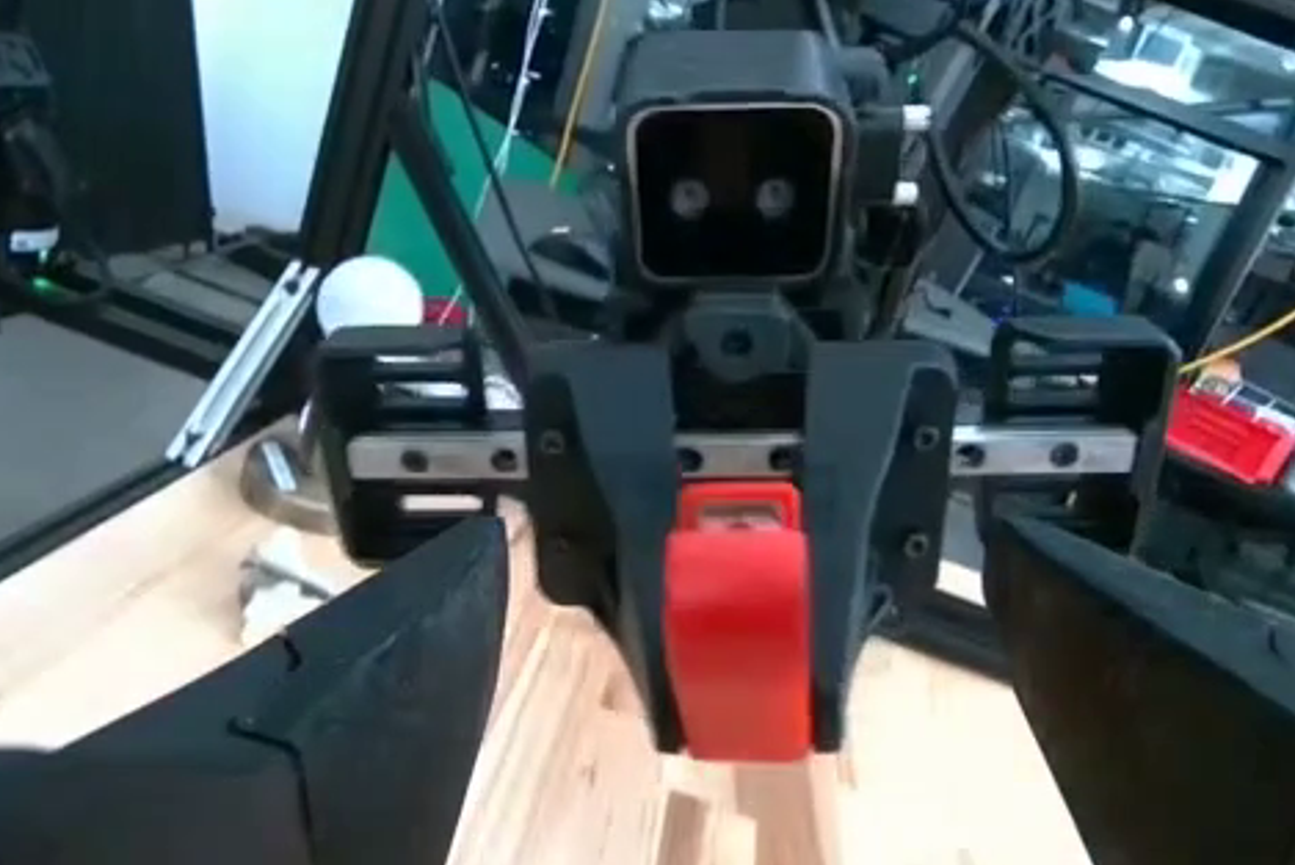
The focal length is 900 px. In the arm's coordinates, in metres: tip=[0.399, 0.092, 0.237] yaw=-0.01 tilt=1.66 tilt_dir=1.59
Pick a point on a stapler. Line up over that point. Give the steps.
Stapler: pixel (738, 623)
Going straight down, the gripper lands at: (745, 595)
Offset right in the picture ≈ 0.000 m
Offset up in the picture ≈ 0.000 m
Picture right, in the arm's axes = (cos(yaw), sin(yaw)) = (cos(-0.01), sin(-0.01)) = (1.000, -0.010)
Picture up, in the arm's axes = (-sin(yaw), cos(yaw)) = (0.010, 1.000)
Move = offset right × picture right + offset up × picture up = 0.000 × (1.000, -0.010) + 0.000 × (0.010, 1.000) = (0.000, 0.000) m
New position = tip + move = (0.399, 0.092) + (0.000, 0.000) = (0.399, 0.092) m
Distance to move = √(0.000² + 0.000²) = 0.000 m
Lined up before moving (within 0.02 m)? 0.000 < 0.02, so yes
